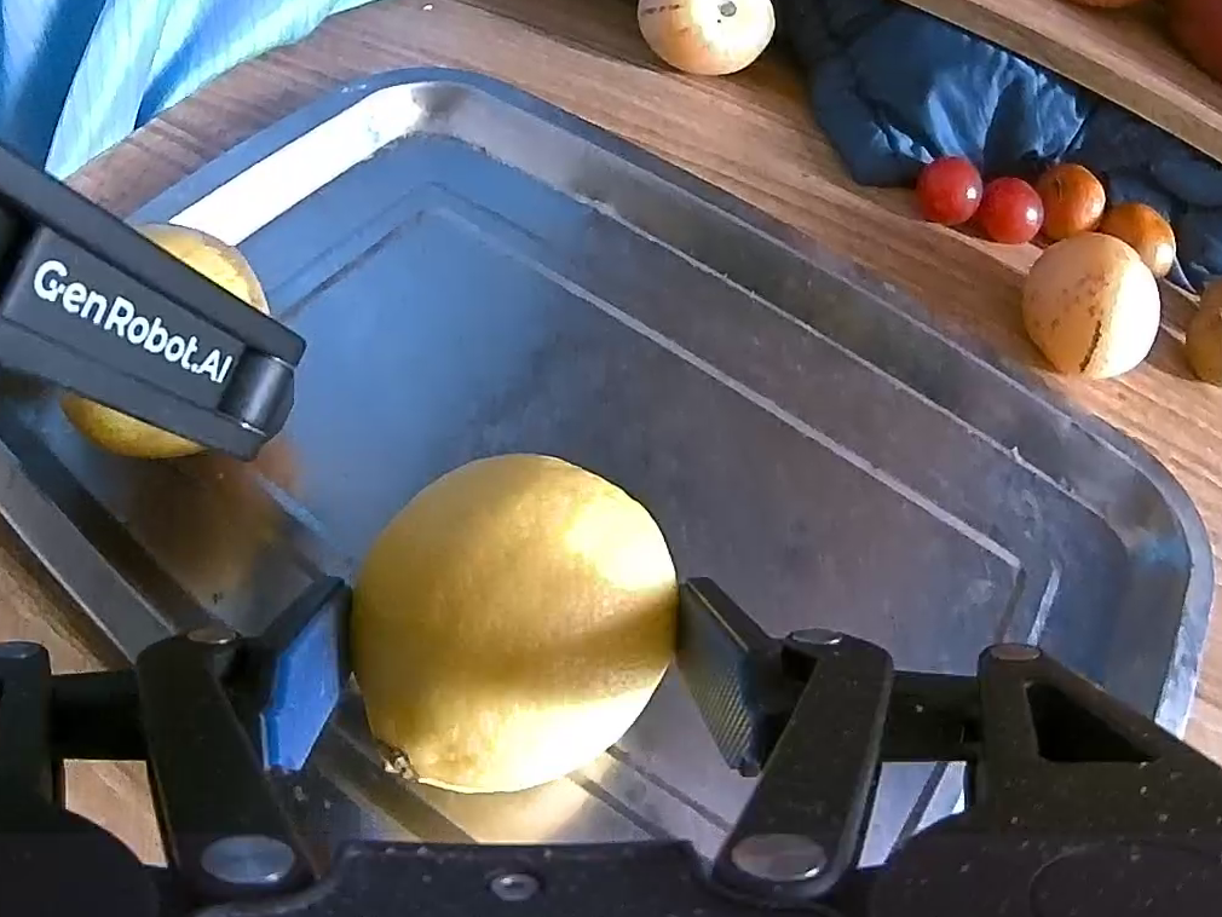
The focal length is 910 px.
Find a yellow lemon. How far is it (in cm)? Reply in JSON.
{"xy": [514, 613], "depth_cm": 12.3}
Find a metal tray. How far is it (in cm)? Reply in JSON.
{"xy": [494, 275], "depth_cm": 25.5}
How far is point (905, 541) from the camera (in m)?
0.207
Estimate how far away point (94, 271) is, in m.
0.078
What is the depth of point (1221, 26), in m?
0.244
